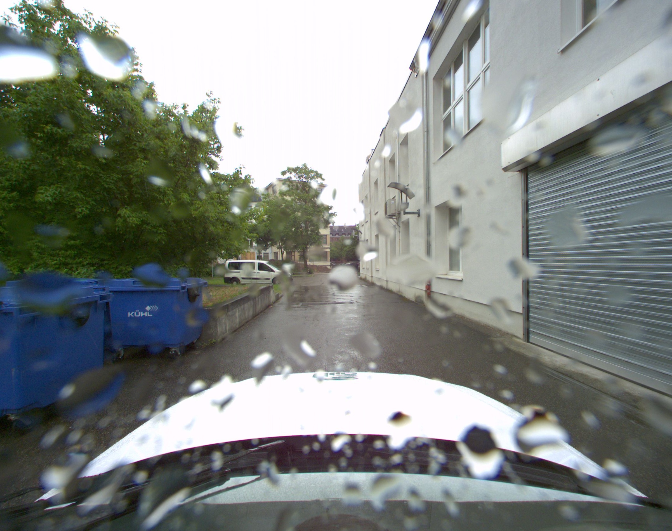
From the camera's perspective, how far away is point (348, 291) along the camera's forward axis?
14.7m

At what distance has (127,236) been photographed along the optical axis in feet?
26.8

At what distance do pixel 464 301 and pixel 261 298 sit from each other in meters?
6.13

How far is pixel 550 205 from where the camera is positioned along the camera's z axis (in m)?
4.51

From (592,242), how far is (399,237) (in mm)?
8910

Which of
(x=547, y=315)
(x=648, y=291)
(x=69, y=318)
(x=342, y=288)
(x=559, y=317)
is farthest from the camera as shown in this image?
(x=342, y=288)

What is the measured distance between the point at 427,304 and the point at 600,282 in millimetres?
5930

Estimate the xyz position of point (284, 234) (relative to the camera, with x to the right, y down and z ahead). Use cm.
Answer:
(-666, -390, 3440)

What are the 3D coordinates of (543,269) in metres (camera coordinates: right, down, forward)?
(3.55, 0.07, 4.73)

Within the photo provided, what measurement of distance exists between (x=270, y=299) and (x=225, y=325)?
4955 millimetres

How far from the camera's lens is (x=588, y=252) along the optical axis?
3.93 m

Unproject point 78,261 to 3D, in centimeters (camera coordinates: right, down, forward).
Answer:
(-625, -9, 646)

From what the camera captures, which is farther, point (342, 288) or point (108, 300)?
point (342, 288)

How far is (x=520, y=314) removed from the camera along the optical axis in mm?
5282

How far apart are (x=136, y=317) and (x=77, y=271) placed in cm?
317

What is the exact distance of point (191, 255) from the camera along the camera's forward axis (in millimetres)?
9571

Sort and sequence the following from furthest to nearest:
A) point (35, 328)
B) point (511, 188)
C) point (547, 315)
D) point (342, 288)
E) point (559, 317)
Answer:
point (342, 288) → point (511, 188) → point (547, 315) → point (559, 317) → point (35, 328)

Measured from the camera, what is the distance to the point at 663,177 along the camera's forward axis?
3.06 metres

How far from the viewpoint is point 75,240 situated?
22.5ft

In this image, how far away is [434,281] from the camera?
9.08 meters

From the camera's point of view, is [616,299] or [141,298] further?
[141,298]

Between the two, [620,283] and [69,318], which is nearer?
[69,318]

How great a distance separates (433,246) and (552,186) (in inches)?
189
